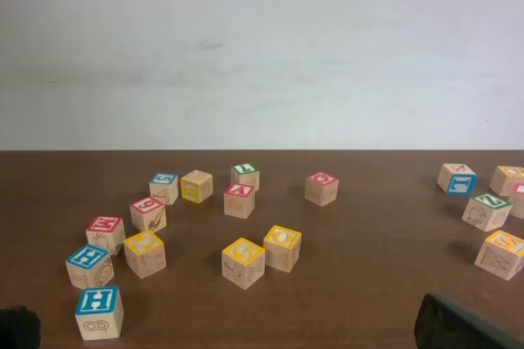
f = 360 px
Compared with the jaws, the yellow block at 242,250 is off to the right.
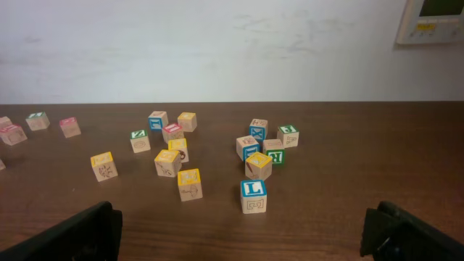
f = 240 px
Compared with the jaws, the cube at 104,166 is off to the left.
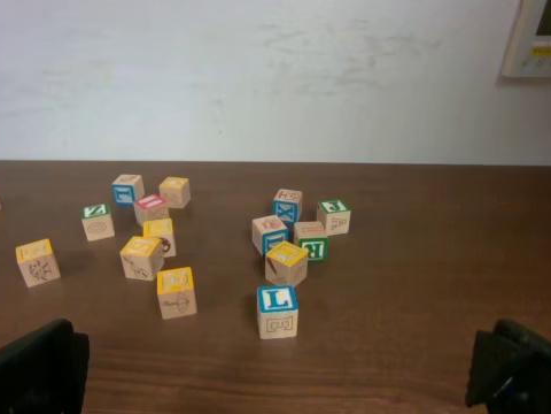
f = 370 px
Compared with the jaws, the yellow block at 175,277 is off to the left.
